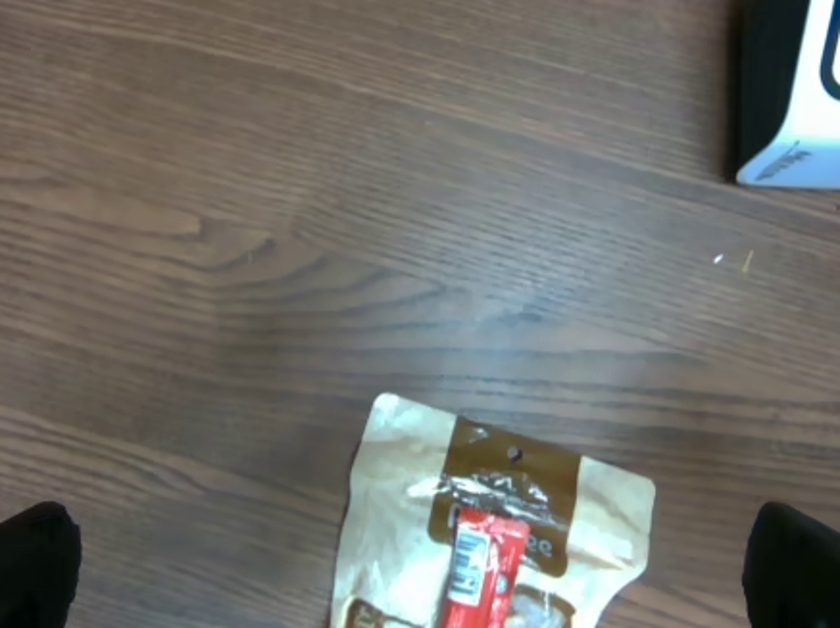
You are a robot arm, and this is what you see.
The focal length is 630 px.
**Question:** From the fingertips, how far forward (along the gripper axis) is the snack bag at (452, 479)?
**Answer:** Approximately 17.5 centimeters.

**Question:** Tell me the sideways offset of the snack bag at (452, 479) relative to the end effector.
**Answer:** Right 2.5 centimeters.

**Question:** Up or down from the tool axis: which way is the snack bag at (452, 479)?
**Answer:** Down.

